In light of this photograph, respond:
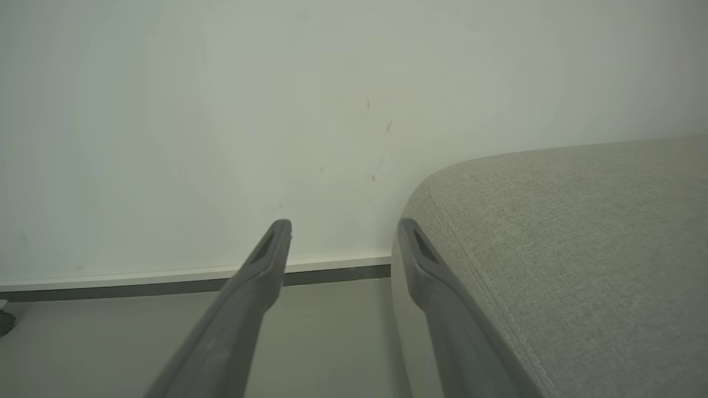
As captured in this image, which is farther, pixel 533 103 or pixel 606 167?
pixel 533 103

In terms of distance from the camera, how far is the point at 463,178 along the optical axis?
0.28m

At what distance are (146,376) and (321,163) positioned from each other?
18.90 inches

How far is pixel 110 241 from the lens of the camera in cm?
53.3

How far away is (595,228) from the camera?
0.587ft

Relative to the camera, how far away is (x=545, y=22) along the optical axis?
0.35 metres

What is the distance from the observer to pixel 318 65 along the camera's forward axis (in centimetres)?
37.9

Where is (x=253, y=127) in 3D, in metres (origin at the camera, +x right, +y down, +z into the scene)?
(-0.160, -0.147, 0.423)

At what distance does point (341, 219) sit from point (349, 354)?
242mm

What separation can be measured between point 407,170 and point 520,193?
0.25 m

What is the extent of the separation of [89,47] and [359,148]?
1.375 feet

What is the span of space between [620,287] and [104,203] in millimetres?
711

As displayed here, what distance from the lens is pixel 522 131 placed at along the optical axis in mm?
431

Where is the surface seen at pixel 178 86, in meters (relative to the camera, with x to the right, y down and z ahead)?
(-0.261, -0.199, 0.389)

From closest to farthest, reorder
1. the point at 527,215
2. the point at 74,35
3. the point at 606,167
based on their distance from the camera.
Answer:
1. the point at 527,215
2. the point at 606,167
3. the point at 74,35

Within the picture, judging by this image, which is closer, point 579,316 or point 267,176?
point 579,316

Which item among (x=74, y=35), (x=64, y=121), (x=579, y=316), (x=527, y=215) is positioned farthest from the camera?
(x=64, y=121)

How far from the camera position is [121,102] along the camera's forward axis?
398 mm

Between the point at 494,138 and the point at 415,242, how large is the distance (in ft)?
1.39

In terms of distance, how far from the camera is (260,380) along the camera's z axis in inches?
17.22

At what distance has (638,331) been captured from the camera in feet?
0.40

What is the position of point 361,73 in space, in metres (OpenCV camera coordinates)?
(0.010, -0.213, 0.385)

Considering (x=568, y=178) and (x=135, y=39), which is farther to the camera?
(x=135, y=39)
